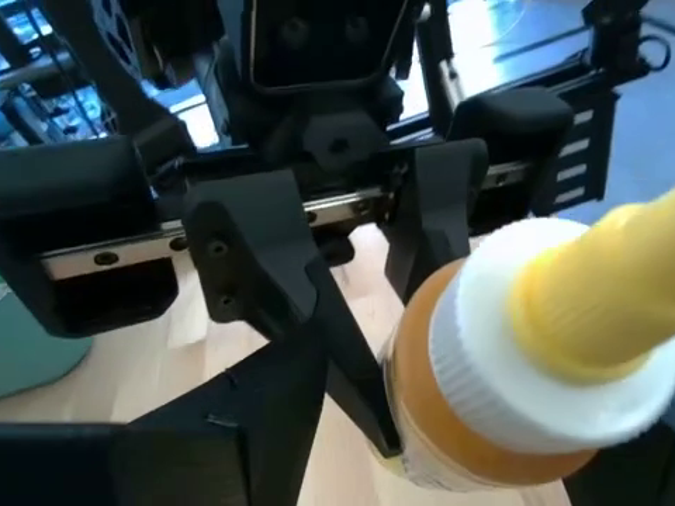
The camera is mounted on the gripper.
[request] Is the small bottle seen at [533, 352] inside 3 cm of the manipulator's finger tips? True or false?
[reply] false
